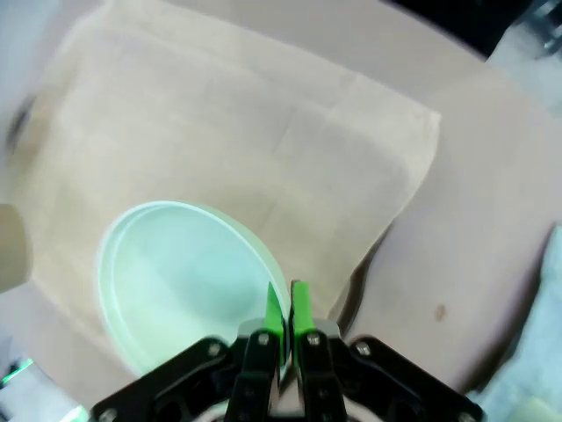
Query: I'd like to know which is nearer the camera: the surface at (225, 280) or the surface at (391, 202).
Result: The surface at (225, 280)
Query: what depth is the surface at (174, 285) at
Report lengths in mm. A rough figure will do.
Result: 172 mm
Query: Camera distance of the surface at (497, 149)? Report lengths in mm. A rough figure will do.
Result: 252 mm
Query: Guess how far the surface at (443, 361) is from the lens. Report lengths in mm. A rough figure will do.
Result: 262 mm
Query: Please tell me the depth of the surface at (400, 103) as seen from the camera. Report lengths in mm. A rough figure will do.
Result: 260 mm
